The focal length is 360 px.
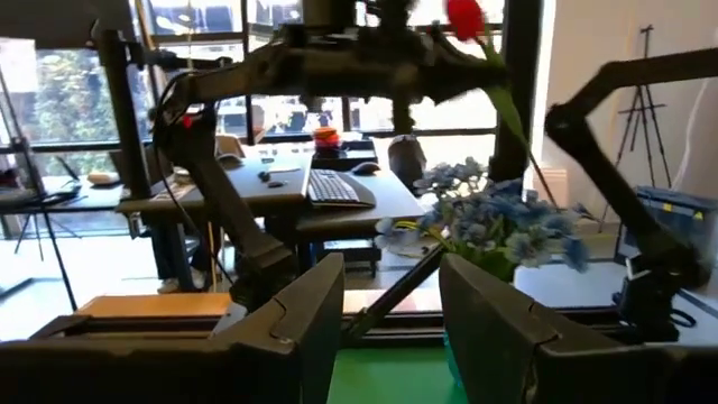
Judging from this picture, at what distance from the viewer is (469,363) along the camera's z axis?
0.277 ft

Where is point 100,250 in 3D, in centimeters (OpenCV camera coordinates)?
(-221.4, 38.1, 304.1)

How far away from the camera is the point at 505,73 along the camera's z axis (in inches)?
13.28

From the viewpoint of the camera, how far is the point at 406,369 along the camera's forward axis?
51.7cm

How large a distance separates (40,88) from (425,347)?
12.706 ft

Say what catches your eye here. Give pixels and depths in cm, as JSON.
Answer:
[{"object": "blue blossoms", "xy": [495, 225], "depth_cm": 35.7}, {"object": "held tulip", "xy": [463, 17], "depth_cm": 34.2}]

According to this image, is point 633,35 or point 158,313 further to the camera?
point 633,35

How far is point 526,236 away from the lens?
0.355 meters

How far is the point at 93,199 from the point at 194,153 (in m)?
1.710

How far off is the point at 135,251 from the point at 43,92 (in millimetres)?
1540

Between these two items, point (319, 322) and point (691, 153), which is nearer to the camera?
point (319, 322)

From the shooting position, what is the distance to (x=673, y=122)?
2.846 metres

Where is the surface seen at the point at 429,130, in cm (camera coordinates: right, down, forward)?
(60.7, -68.1, 330.1)

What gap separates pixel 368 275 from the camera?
8.101ft

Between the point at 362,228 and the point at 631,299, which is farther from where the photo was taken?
the point at 362,228

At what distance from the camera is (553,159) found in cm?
306.1

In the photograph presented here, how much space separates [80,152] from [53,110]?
1.253 feet

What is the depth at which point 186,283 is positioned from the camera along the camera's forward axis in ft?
7.513
